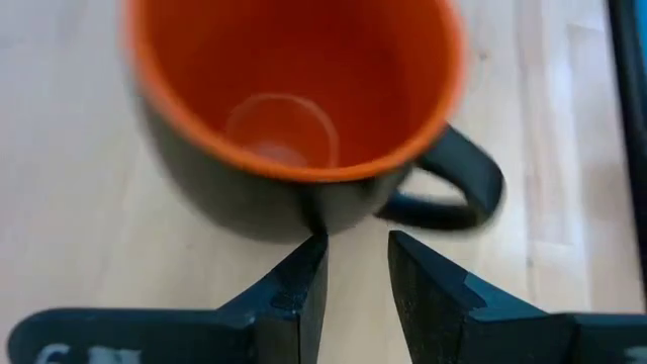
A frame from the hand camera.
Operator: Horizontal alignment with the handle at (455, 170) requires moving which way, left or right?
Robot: Right, judging by the image.
